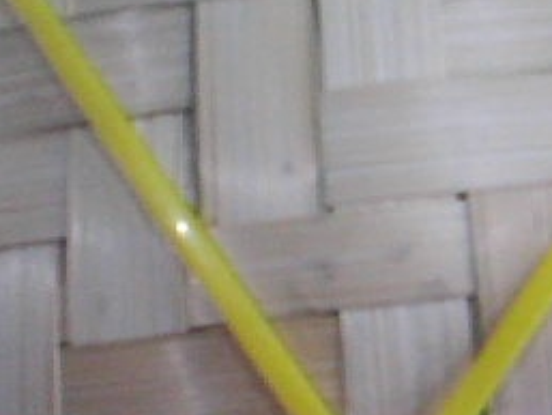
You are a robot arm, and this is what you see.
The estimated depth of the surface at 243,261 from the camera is 133 millimeters.
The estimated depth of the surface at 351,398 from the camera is 127 millimeters.
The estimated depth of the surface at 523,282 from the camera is 129 millimeters.
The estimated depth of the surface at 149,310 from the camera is 134 millimeters.
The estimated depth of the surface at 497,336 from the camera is 128 millimeters.
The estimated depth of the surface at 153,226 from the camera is 136 millimeters.
